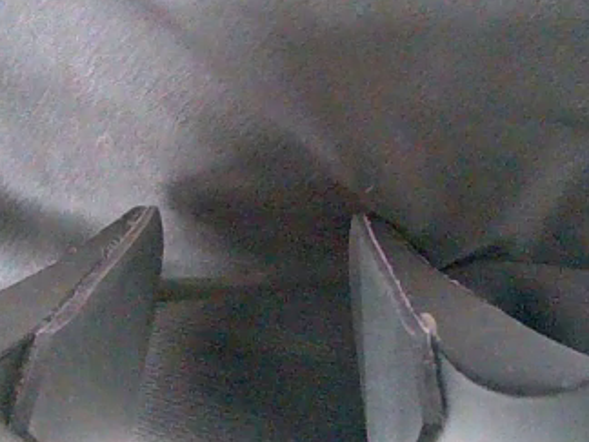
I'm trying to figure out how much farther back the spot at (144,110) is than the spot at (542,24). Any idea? approx. 2.9 centimeters
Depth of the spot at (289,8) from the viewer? approx. 11.8 centimeters
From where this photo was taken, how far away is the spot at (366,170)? approx. 13.8 centimeters
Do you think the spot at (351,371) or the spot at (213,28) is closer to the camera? the spot at (213,28)
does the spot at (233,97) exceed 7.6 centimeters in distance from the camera yes
